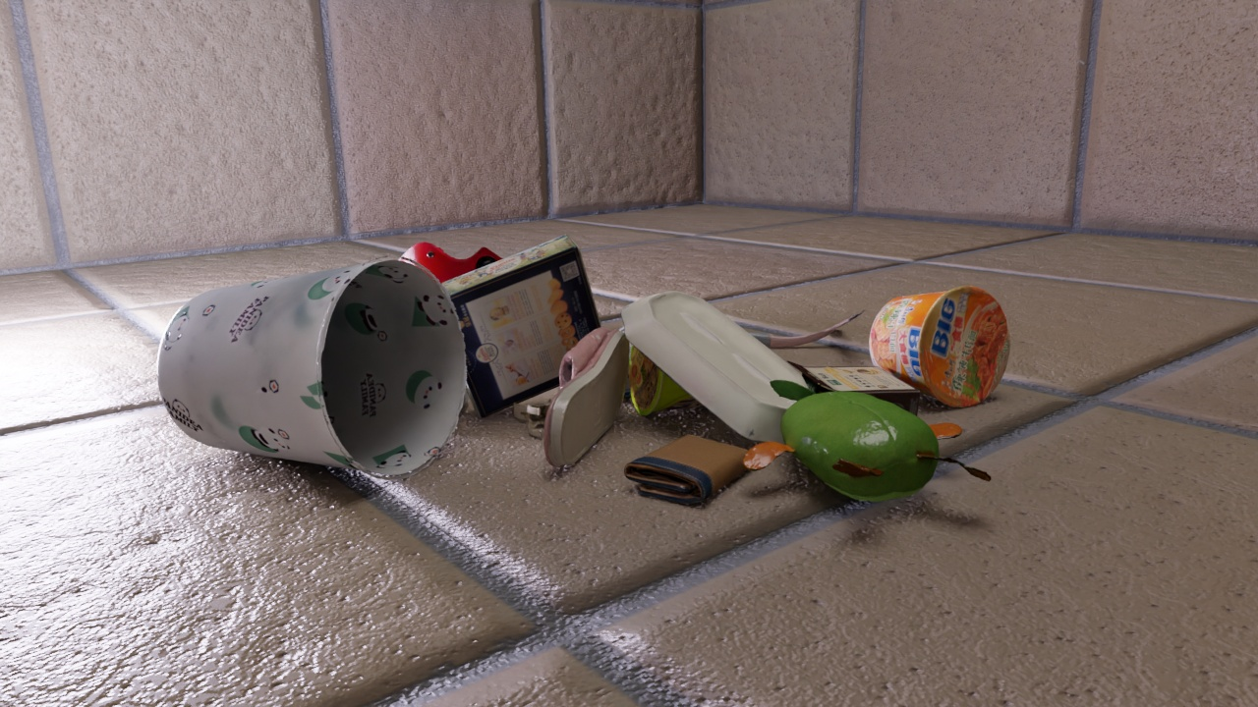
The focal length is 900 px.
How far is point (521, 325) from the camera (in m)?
1.073
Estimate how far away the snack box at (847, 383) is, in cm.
109.0
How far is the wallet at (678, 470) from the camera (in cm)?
90.2
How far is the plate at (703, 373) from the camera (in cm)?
105.0
